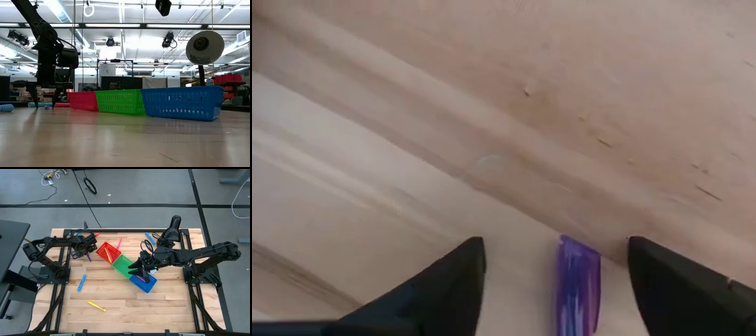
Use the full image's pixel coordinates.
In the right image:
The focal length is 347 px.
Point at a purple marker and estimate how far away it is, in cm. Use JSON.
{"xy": [578, 310], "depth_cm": 11.2}
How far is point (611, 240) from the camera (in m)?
0.11
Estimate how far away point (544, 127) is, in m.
0.10
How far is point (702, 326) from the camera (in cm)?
6.9
